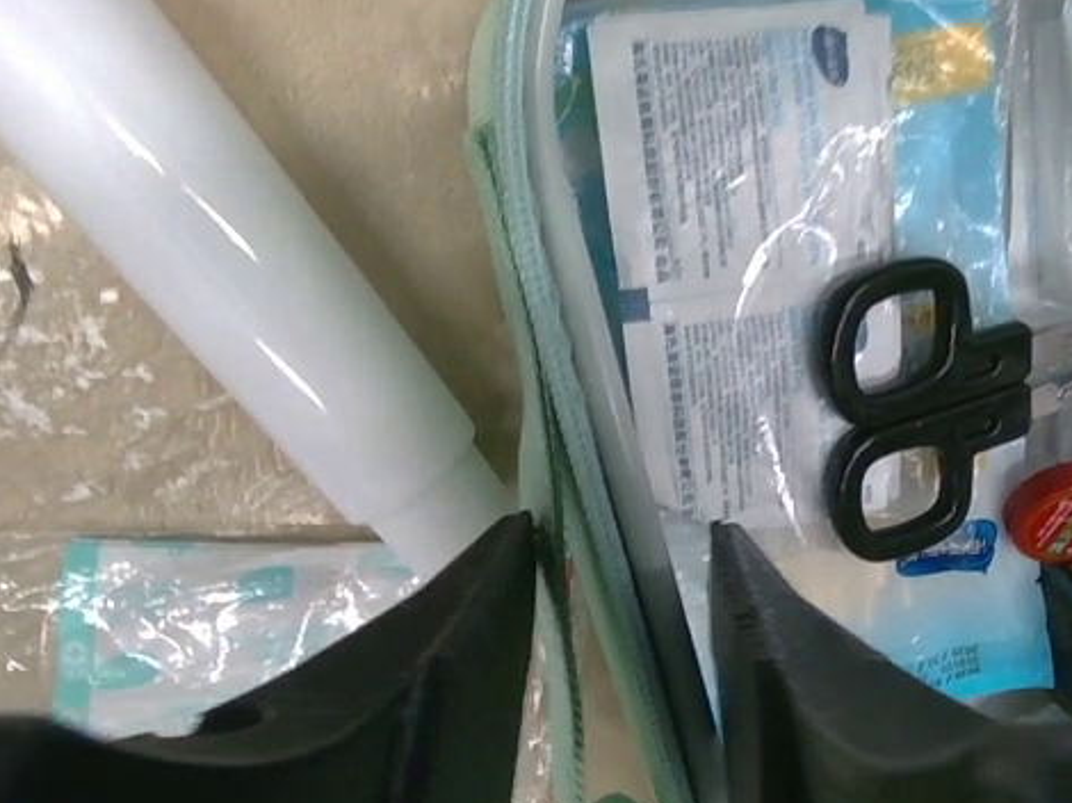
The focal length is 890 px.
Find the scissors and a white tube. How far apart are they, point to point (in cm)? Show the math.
Scissors: pixel (991, 379), depth ≈ 17.6 cm
White tube: pixel (49, 42), depth ≈ 13.0 cm
Offset across the image ≈ 16.3 cm
Depth offset = 17.6 - 13.0 = 4.6 cm
Distance = √(offset across the image² + depth offset²) = √(16.3² + 4.6²) = 16.9 cm
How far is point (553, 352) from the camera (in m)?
0.108
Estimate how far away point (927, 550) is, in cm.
19.9
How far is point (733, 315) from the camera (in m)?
0.162
